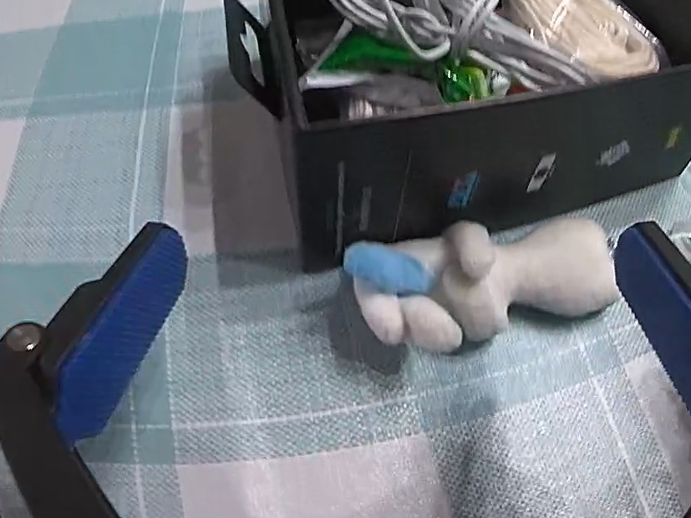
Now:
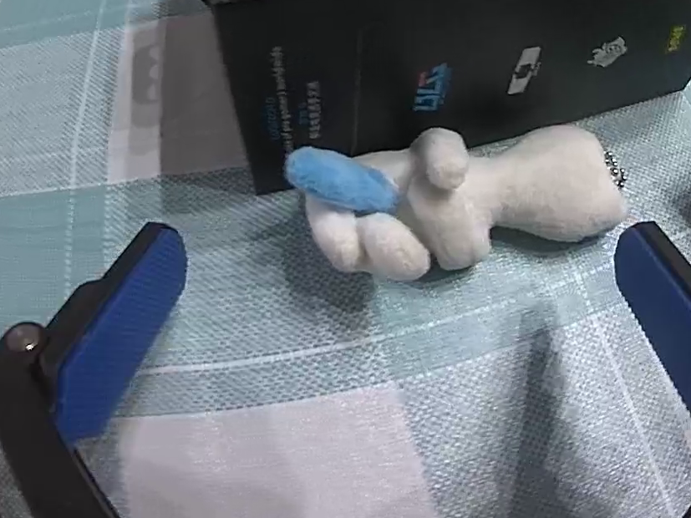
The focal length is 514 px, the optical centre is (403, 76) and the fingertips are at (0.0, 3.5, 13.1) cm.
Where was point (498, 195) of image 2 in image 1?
[516, 278]
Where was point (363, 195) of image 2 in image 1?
[406, 281]
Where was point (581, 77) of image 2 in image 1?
[589, 172]
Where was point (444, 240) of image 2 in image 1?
[472, 317]
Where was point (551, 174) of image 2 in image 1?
[561, 261]
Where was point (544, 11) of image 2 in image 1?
[561, 126]
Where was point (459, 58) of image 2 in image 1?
[487, 165]
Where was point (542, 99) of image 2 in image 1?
[555, 190]
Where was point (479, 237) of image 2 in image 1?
[499, 314]
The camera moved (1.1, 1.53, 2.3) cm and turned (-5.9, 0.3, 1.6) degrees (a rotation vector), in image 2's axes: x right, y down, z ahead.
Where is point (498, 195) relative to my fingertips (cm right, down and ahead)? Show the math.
Same point in image 1: (516, 278)
Lens distortion: too large to triangulate
Depth ≈ 13.6 cm
Right of the camera = (x − centre x) × depth ÷ focal length = (498 − 403) × 13.6 ÷ 514 = 2.5 cm
Down from the camera = (y − centre y) × depth ÷ focal length = (195 − 76) × 13.6 ÷ 514 = 3.1 cm
Offset = (right, down, depth) − fingertips = (2.5, 3.1, 13.6) − (0.0, 3.5, 13.1) = (2.5, -0.4, 0.5) cm
Between the fingers? maybe
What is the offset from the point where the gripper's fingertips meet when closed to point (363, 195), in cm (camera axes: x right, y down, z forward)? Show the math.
Same point in image 1: (406, 281)
Lens distortion: small
Corrected for the turn = (406, 281) rotated by (5.9, -0.3, -1.6) degrees = (408, 222)
Parallax in x = 408 − 363 = 45 px
Pixels from centre = 408 − 403 = 5 px
Depth = (focal length × move right − pixels from centre × move ahead) ÷ parallax = (514 × 1.1 − 5 × 2.3) ÷ 45 = (565.4 − 11.5) ÷ 45 = 553.9 ÷ 45 = 12.3 cm
Right of the camera = (x − centre x) × depth ÷ focal length = (363 − 403) × 12.3 ÷ 514 = -1.0 cm
Down from the camera = (y − centre y) × depth ÷ focal length = (195 − 76) × 12.3 ÷ 514 = 2.8 cm
Offset = (right, down, depth) − fingertips = (-1.0, 2.8, 12.3) − (0.0, 3.5, 13.1) = (-1.0, -0.7, -0.8) cm
Between the fingers? yes
